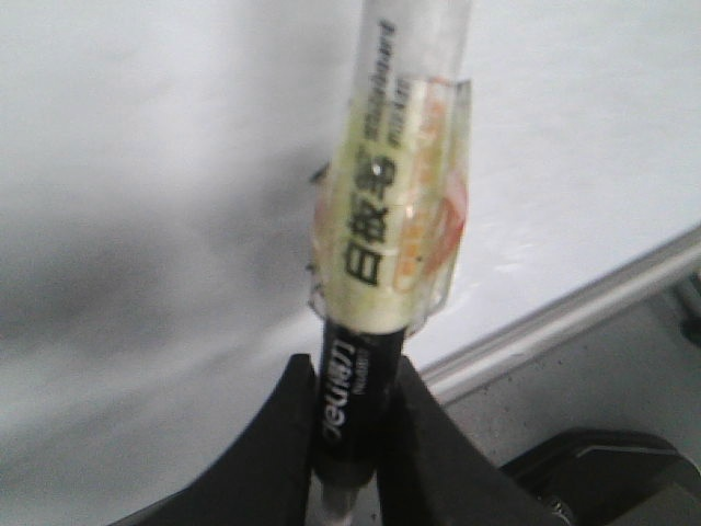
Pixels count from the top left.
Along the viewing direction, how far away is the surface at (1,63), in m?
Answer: 0.098 m
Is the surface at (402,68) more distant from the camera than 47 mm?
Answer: yes
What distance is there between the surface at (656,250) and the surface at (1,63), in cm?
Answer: 20.9 cm
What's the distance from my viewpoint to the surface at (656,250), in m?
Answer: 0.204 m
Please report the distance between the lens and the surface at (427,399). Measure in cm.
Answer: 9.3 cm
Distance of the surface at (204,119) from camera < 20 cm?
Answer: yes
